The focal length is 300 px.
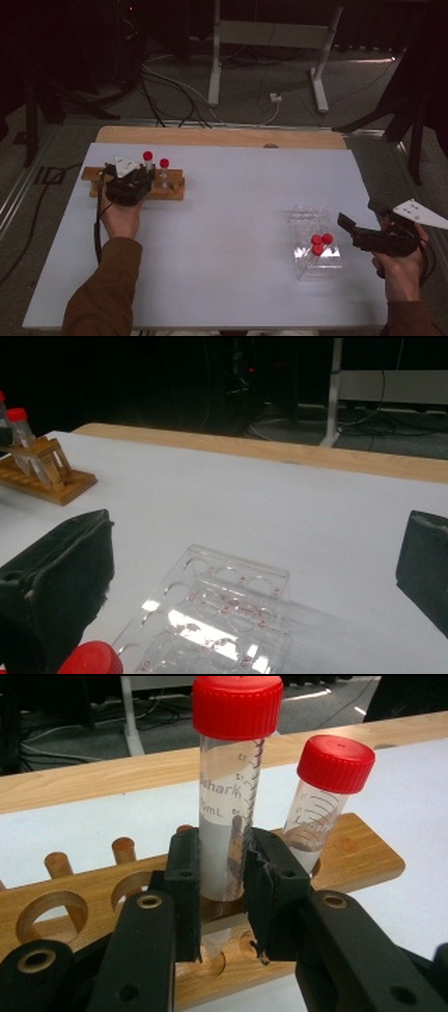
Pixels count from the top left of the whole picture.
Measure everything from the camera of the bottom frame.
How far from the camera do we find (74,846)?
22.9cm

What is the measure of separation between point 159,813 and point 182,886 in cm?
20.2

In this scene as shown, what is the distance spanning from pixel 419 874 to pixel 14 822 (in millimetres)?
327

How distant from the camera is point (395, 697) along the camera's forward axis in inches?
51.88

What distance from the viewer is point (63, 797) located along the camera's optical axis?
0.978ft

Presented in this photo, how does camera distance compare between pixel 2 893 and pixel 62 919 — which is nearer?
pixel 2 893

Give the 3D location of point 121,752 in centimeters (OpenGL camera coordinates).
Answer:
(-52.1, 46.4, -149.2)

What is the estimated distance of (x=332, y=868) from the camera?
0.124 m

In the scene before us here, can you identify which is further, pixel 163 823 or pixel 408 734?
pixel 408 734

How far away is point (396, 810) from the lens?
29.6cm

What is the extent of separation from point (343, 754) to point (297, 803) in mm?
22

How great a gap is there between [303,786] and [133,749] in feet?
4.914

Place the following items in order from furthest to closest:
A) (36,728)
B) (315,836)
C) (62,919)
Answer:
(36,728)
(62,919)
(315,836)

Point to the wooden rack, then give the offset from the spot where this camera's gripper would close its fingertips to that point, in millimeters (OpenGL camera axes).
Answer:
[108, 910], offset (-38, -15, 14)

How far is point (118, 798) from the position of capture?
0.901ft

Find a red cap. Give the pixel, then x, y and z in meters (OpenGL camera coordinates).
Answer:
[237,710], at (0.003, 0.027, -0.062)

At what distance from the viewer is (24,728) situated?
1.585 metres

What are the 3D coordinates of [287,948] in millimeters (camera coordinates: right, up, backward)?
(17, -28, -82)

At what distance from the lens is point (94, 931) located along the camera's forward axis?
0.082m
